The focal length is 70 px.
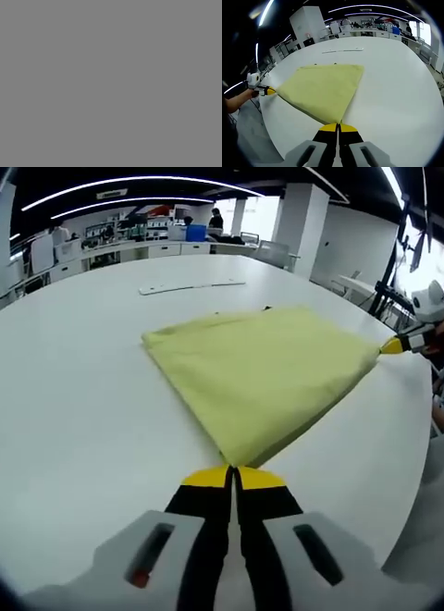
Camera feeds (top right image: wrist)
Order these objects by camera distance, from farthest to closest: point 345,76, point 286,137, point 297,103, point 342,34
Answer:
1. point 342,34
2. point 345,76
3. point 297,103
4. point 286,137

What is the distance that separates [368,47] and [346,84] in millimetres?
361

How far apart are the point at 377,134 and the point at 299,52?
1.242 m

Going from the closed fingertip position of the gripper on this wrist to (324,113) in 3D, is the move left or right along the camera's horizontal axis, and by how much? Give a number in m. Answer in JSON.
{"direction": "left", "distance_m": 0.037}

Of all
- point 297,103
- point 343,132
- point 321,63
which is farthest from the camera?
point 321,63

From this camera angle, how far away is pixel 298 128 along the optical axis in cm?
14.6

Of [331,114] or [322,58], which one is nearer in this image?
[331,114]

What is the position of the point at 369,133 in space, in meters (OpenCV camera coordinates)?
(0.060, 0.082, 0.108)

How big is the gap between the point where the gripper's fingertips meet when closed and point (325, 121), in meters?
0.038

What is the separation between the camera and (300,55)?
2.330 feet

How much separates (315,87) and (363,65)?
0.188 meters

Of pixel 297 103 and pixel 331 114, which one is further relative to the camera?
pixel 297 103

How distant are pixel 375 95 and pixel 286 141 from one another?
26.3 cm

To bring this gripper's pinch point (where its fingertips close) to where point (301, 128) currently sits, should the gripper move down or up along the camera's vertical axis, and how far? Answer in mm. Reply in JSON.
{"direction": "down", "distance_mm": 39}

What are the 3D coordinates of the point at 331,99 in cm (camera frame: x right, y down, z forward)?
(-1.2, 2.3, 17.1)

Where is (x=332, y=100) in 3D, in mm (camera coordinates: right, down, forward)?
(-11, 25, 168)

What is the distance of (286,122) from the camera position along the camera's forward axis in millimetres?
166

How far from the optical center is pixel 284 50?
13.380 feet

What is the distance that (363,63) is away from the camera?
0.269 m

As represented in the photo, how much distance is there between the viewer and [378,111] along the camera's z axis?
5.20 inches

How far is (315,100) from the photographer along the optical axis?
17.8cm

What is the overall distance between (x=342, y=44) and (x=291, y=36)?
10.714 ft

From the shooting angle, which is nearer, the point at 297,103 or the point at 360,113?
the point at 360,113

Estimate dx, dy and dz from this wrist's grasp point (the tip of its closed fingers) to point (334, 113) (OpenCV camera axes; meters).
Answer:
(-0.016, -0.006, 0.015)

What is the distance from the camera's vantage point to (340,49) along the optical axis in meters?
0.454

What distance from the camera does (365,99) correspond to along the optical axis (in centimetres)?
16.1

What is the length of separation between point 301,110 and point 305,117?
0.025 metres
